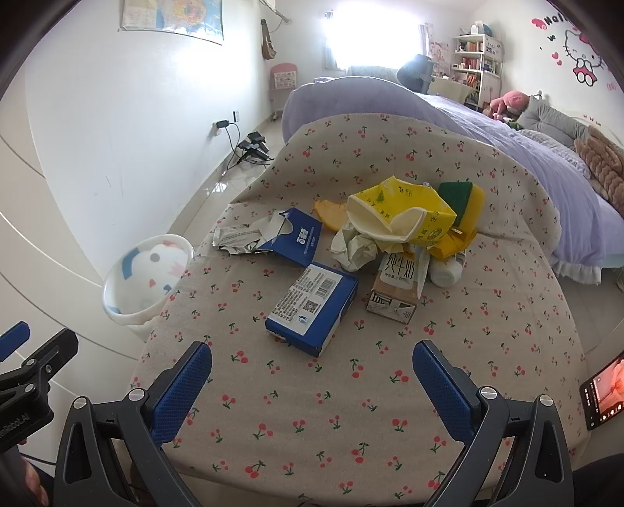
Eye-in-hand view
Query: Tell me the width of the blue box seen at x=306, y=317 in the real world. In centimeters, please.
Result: 6.0 centimeters
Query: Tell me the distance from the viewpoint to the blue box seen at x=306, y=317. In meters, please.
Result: 0.217 meters
